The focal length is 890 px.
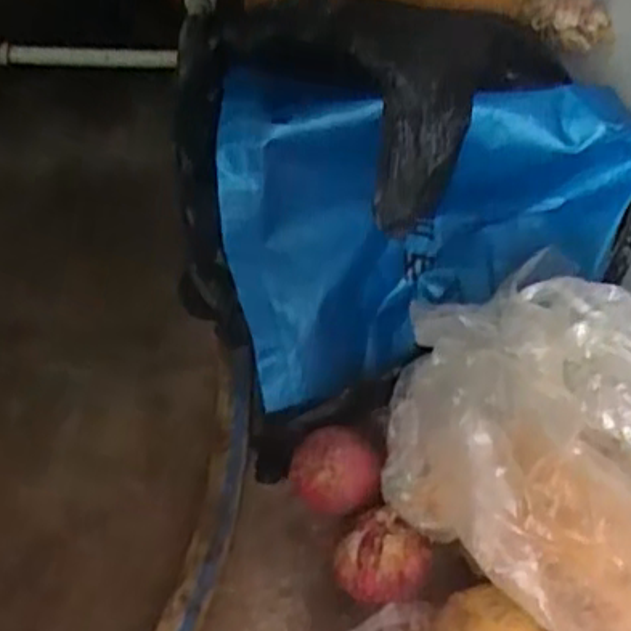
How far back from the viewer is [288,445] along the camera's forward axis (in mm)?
789

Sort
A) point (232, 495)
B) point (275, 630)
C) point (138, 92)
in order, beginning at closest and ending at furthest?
point (275, 630)
point (232, 495)
point (138, 92)

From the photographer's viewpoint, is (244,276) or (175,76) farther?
(175,76)

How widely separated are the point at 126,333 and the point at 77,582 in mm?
239

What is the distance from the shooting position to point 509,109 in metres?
0.746

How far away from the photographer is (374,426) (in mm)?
782

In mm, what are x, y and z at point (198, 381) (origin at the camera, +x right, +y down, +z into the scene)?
(-106, 59, 810)

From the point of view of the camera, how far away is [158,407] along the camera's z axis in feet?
2.603

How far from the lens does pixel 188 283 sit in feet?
2.756

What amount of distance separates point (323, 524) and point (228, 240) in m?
0.254

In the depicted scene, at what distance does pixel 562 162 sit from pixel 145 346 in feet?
1.365

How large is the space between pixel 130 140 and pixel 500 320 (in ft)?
1.849

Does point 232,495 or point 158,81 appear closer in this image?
point 232,495

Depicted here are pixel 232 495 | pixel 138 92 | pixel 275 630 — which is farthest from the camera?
pixel 138 92

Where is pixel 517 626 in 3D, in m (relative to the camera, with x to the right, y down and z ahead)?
(0.143, 0.219, 0.646)

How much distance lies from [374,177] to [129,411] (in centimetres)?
29.7

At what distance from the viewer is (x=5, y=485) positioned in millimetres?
758

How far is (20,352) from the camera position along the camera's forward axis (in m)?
0.880

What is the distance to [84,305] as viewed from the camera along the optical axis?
89.9 cm

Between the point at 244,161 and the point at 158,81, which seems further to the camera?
the point at 158,81

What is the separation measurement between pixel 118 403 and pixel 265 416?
132 millimetres

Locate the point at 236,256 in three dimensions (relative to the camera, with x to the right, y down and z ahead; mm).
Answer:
(-69, -52, 782)

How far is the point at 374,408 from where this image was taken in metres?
0.775
